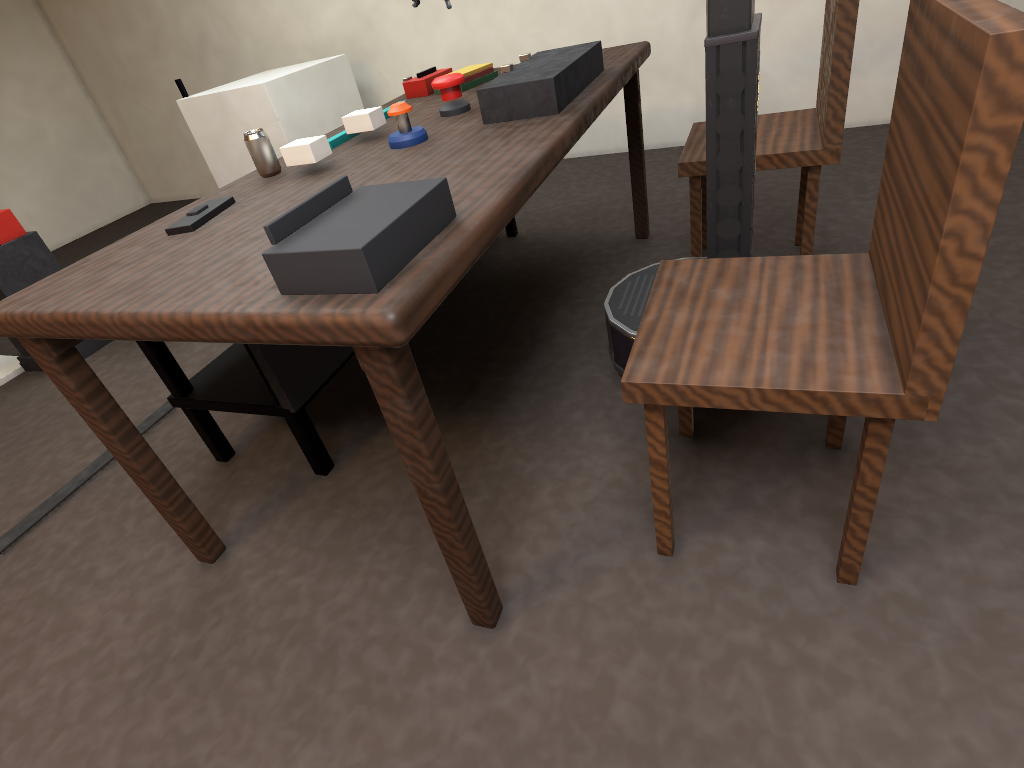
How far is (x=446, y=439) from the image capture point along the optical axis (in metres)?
1.810

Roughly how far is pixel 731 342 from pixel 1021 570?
74.1cm

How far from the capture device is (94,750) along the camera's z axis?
1215 millimetres

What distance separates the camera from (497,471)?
64.88 inches

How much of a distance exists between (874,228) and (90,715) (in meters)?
1.962

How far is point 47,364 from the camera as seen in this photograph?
1.198m

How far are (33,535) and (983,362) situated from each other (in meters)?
2.886

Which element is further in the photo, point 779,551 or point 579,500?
point 579,500

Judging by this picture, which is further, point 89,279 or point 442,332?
point 442,332

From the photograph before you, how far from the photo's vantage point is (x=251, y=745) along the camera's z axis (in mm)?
1156

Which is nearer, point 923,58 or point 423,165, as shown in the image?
point 923,58

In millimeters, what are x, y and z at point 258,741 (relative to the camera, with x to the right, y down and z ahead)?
(-507, 715, 1160)

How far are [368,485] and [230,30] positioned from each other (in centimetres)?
424.9

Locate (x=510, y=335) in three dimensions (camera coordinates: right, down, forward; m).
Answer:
(-0.006, -0.188, 2.244)

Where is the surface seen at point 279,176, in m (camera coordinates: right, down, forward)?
(-0.644, -0.574, 1.605)

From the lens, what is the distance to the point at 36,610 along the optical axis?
61.94 inches

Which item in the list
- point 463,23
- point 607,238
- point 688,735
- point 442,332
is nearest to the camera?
point 688,735

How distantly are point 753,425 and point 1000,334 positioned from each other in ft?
2.645

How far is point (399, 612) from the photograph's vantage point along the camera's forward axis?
133.6 cm

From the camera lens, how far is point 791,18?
3.161m

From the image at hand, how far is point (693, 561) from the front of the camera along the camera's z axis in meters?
1.289

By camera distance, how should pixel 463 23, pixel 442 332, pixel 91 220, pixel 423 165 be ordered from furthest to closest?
pixel 91 220, pixel 463 23, pixel 442 332, pixel 423 165

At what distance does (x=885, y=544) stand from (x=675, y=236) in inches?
69.25
